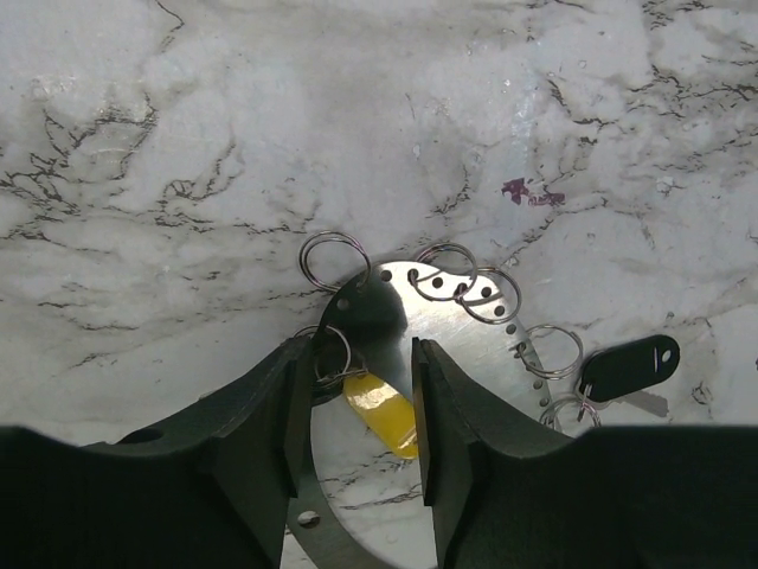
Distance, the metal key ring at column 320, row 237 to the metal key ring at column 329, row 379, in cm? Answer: 5.2 cm
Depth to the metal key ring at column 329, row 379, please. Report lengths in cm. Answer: 17.0 cm
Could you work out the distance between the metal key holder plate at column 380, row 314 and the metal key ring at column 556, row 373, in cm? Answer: 8.0 cm
